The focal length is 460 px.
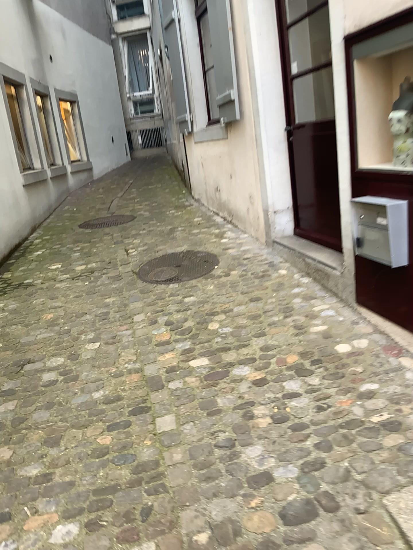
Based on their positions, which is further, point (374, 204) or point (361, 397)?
point (374, 204)

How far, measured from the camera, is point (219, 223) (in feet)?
16.2

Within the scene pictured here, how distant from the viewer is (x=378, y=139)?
2492 millimetres

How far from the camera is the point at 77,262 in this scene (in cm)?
432

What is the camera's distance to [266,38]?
3.53 metres

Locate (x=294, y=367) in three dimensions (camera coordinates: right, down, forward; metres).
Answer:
(0.45, 0.50, 2.34)

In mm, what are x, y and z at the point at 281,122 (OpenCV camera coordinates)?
(617, -1187, 3713)

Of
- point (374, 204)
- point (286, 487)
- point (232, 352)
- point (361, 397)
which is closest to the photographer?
point (286, 487)

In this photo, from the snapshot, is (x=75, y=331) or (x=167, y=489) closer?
(x=167, y=489)

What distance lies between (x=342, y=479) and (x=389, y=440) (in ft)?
0.90

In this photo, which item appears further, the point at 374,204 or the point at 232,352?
the point at 232,352

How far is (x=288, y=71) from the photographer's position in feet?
11.8

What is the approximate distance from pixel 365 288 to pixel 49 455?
6.09 ft

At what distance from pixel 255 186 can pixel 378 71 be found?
1.72m

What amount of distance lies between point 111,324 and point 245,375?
111 centimetres

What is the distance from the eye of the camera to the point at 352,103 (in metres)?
2.41

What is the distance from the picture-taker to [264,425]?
1979 mm

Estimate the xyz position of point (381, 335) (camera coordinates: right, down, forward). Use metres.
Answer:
(0.95, 0.36, 2.49)

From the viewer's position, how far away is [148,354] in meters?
2.64

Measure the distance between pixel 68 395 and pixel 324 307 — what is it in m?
1.59

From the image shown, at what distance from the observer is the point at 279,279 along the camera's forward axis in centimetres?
334

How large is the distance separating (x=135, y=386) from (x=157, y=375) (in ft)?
0.42

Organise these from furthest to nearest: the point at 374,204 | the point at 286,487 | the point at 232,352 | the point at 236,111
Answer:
the point at 236,111
the point at 232,352
the point at 374,204
the point at 286,487
